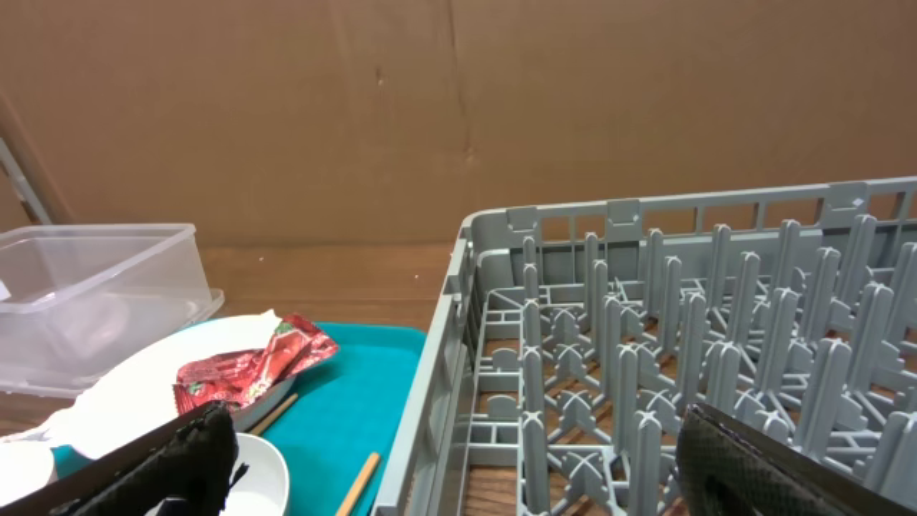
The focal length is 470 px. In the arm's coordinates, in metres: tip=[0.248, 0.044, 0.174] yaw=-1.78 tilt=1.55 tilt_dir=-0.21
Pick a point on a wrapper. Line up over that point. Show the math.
Wrapper: at (251, 371)
Going straight down, the gripper lands: below the picture
Offset right in the picture ~ -0.179 m
Offset up in the picture ~ 0.218 m
Picture right, in the arm's axes = (cos(yaw), sin(yaw)) = (cos(-1.78), sin(-1.78)) = (-0.208, -0.978)
Picture up, in the arm's axes = (-sin(yaw), cos(yaw)) = (0.978, -0.208)
Move = offset right * picture right + offset up * picture up = -0.179 * (-0.208, -0.978) + 0.218 * (0.978, -0.208) = (0.250, 0.130) m
Goal = tip + move = (0.248, 0.044) + (0.250, 0.130) = (0.498, 0.174) m
Length of the move = sqrt(0.250**2 + 0.130**2) = 0.282 m
Lined up to begin with (within 0.02 m)? 0.282 >= 0.02, so no
